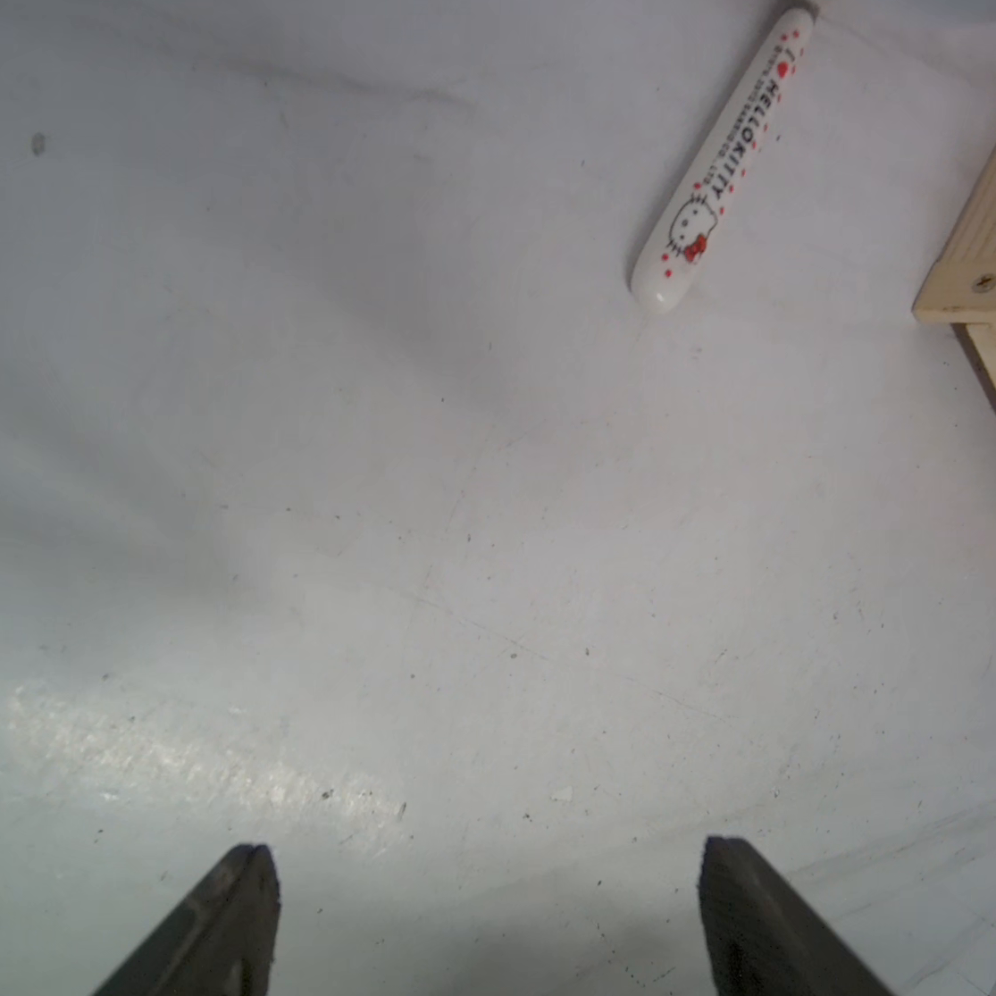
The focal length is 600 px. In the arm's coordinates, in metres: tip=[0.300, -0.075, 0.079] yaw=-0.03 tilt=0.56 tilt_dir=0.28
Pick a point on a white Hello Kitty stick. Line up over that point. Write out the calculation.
White Hello Kitty stick: pixel (677, 245)
Going straight down, the gripper lands at: (335, 671)
Gap right in the picture ≈ 0.095 m
Gap up in the picture ≈ 0.095 m
Picture right, in the arm's axes = (cos(yaw), sin(yaw)) = (cos(-0.03), sin(-0.03)) = (1.000, -0.030)
Picture up, in the arm's axes = (-sin(yaw), cos(yaw)) = (0.030, 1.000)
Move = gap right · picture right + gap up · picture up = 0.095 · (1.000, -0.030) + 0.095 · (0.030, 1.000) = (0.098, 0.092) m
Target = tip + move = (0.300, -0.075) + (0.098, 0.092) = (0.398, 0.017) m
Length of the move = √(0.098² + 0.092²) = 0.134 m
Lined up before moving (within 0.02 m)? 0.134 ≥ 0.02, so no
